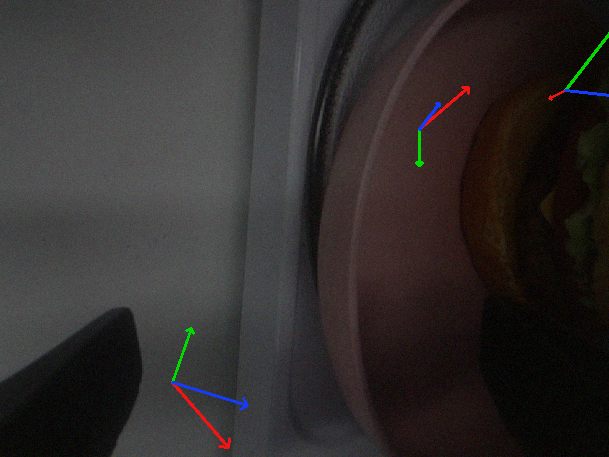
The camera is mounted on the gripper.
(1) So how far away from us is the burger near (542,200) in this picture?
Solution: 17.5 centimetres
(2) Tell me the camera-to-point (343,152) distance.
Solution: 14.9 centimetres
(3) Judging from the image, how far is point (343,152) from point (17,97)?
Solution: 10.4 centimetres
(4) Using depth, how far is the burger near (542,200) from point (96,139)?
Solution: 16.1 centimetres
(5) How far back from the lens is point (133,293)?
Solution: 18.2 centimetres
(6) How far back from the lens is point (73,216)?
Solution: 16.5 centimetres
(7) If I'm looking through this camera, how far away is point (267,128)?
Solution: 17.5 centimetres
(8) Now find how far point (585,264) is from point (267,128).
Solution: 12.1 centimetres
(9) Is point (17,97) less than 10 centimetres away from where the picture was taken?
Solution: no
